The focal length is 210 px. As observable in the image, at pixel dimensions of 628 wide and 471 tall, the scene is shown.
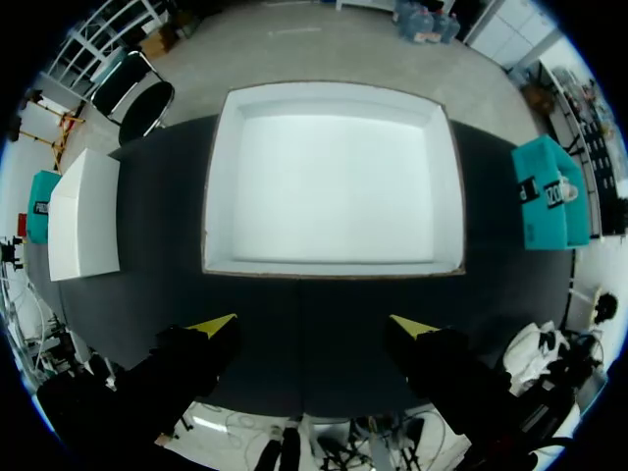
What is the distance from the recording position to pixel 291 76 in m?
0.912

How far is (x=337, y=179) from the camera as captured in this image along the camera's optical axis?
1.139ft

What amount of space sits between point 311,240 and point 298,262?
0.138 feet

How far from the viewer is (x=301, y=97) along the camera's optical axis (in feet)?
0.904

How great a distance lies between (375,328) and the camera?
1.139ft

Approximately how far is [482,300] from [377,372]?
11.34 inches

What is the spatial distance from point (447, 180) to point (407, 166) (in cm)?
8.7

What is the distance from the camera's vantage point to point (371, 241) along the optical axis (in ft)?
1.136

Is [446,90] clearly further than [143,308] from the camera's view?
Yes

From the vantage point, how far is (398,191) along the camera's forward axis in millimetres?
347

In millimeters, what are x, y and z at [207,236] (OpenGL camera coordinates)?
(-143, 5, -252)

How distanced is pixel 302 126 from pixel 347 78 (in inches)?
36.55

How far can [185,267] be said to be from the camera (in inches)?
13.75

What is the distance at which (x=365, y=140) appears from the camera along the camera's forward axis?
34.7 cm

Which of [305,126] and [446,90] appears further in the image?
[446,90]

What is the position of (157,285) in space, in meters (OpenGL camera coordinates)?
(-0.341, -0.096, -0.349)

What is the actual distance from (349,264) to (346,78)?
1.131 m

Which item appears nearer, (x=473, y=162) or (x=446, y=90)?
(x=473, y=162)

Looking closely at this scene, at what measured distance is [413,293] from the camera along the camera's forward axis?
34.7 centimetres

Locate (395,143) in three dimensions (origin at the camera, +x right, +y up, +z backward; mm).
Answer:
(158, 187, -347)

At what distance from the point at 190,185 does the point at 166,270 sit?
0.596 feet
